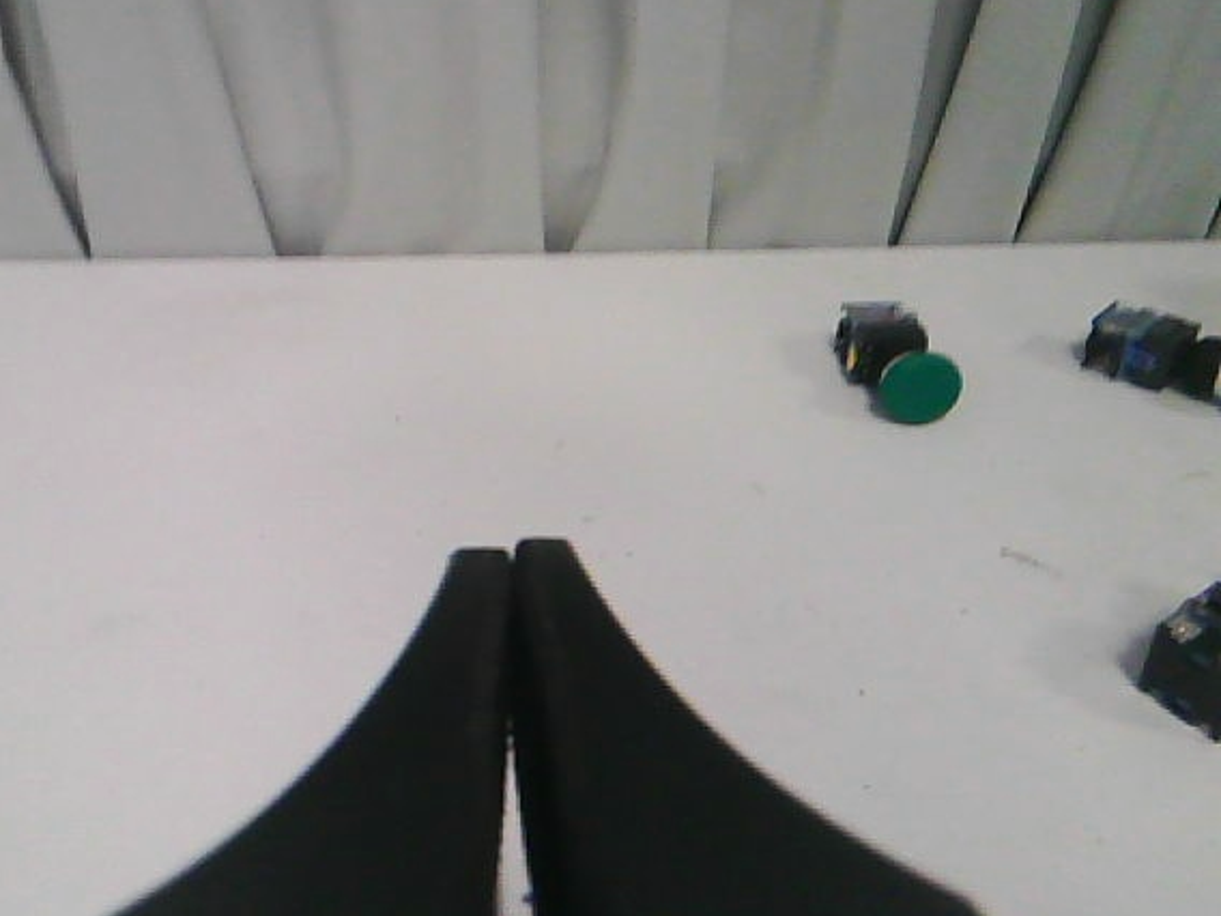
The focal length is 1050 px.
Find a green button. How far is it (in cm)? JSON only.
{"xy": [923, 383], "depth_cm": 49.7}
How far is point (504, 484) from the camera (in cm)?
47.4
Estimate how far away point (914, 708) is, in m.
0.37
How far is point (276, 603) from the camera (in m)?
0.41
